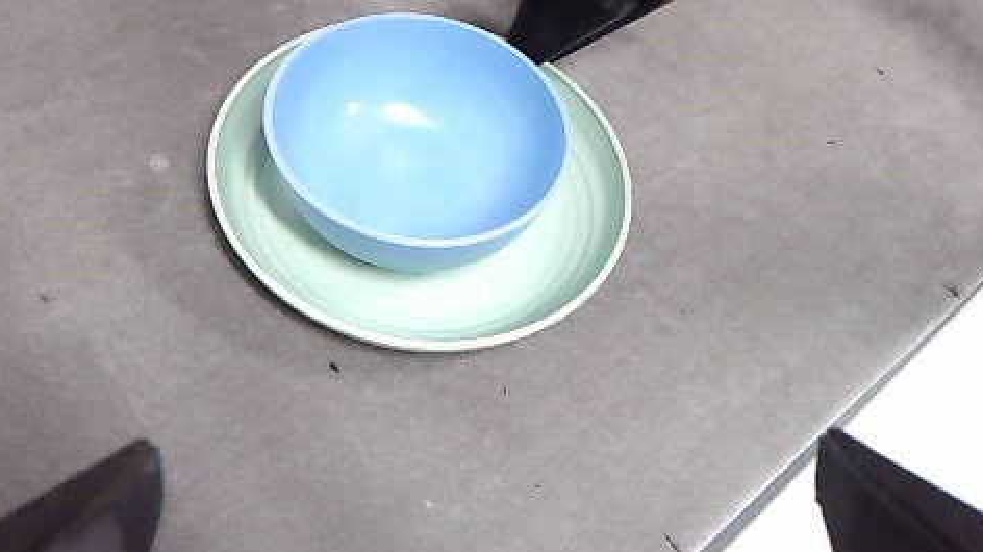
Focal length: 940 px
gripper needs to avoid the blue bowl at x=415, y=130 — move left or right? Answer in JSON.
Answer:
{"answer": "right"}
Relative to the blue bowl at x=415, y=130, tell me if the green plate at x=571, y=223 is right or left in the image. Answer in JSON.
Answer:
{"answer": "right"}
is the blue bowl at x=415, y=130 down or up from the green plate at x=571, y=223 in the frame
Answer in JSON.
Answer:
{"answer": "up"}
